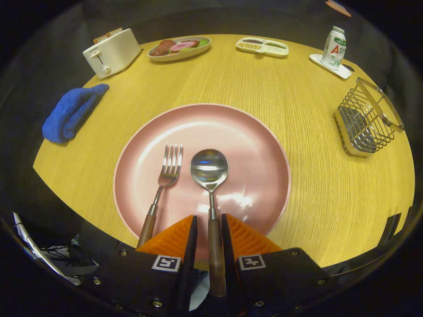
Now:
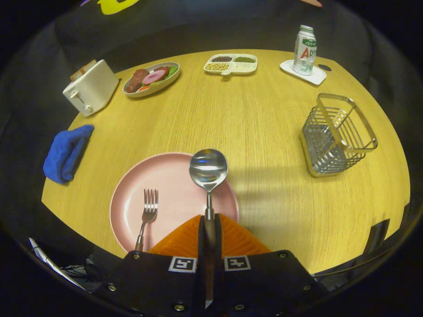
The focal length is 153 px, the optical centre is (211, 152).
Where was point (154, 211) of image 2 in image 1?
[175, 172]
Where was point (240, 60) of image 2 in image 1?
[271, 45]
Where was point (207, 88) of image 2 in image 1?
[240, 61]
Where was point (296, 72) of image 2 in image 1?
[324, 65]
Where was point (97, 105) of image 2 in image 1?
[116, 68]
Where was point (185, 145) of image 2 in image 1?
[220, 102]
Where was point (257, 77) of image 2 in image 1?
[288, 61]
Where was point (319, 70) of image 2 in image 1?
[344, 68]
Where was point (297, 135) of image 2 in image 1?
[332, 114]
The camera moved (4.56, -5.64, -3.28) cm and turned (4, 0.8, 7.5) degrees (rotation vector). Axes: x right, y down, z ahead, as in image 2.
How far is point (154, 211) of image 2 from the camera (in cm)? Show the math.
In image 1: (175, 172)
Lens distortion: too large to triangulate
Depth ≈ 20.6 cm
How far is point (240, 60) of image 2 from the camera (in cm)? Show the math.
In image 1: (271, 45)
Lens distortion: too large to triangulate
Depth ≈ 41.1 cm
